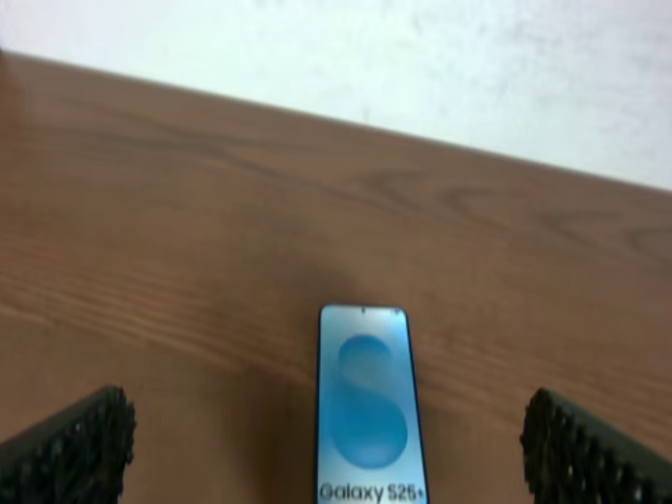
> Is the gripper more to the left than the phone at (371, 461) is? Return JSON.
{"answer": true}
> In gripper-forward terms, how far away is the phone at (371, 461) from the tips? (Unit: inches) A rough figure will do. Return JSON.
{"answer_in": 6}
